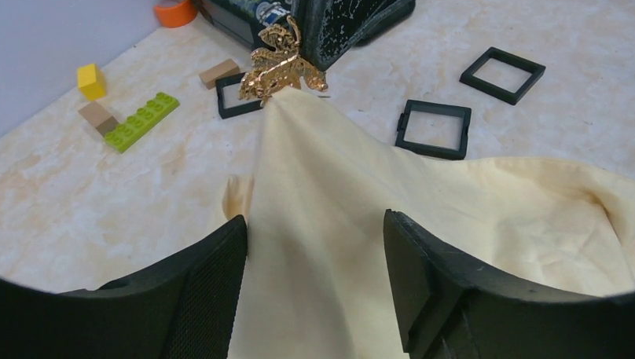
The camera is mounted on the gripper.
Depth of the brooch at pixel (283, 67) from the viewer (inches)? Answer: About 4.8 inches
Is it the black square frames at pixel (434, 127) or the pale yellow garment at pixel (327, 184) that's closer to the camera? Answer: The pale yellow garment
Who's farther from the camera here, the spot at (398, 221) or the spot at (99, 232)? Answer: The spot at (99, 232)
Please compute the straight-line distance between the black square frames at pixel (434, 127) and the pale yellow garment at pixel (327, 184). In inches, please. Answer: About 10.7 inches
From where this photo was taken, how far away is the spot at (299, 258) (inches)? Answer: About 5.4 inches
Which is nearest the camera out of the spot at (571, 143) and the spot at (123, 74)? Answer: The spot at (571, 143)
